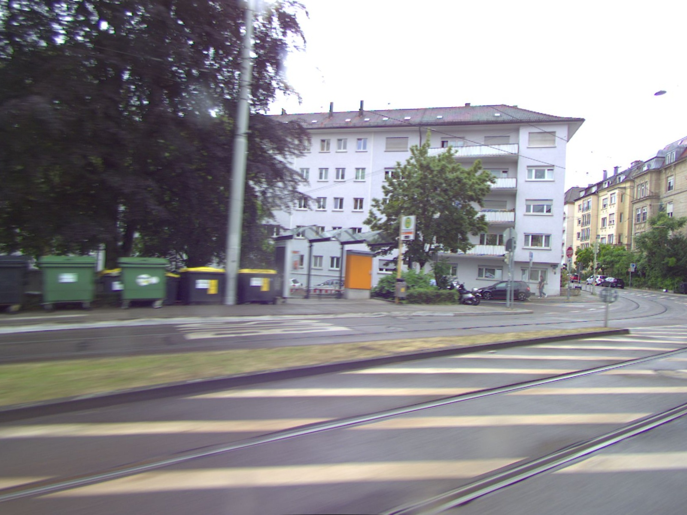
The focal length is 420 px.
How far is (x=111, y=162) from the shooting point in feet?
42.9

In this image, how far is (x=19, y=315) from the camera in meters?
10.3

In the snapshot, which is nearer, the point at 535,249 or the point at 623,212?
the point at 535,249

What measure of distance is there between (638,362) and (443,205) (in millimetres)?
23008

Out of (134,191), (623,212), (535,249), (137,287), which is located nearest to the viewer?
(137,287)

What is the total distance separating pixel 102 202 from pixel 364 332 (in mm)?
10285

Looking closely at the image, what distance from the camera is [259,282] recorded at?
1438cm

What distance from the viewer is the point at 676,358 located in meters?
7.51

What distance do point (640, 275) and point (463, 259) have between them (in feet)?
126

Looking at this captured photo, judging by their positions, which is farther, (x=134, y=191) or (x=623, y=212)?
(x=623, y=212)

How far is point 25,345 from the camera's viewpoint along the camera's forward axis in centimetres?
748

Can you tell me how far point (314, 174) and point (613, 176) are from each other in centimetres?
6195

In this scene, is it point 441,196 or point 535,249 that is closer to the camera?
point 441,196

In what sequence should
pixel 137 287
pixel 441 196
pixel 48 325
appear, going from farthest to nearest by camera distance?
pixel 441 196
pixel 137 287
pixel 48 325

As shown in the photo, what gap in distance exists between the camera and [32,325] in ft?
30.5

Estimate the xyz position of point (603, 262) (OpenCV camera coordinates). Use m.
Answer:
(41.66, 0.80, 68.58)

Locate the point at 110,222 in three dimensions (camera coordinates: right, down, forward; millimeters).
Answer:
(-7463, -1071, 13412)

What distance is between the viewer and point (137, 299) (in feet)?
39.1

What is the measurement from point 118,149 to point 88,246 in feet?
10.1

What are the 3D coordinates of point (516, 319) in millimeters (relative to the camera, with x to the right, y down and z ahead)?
(5749, 1973, 14149)

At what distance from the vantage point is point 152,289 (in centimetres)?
1199

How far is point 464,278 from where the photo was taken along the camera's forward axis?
3850 cm

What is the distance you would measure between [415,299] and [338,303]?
4.21m
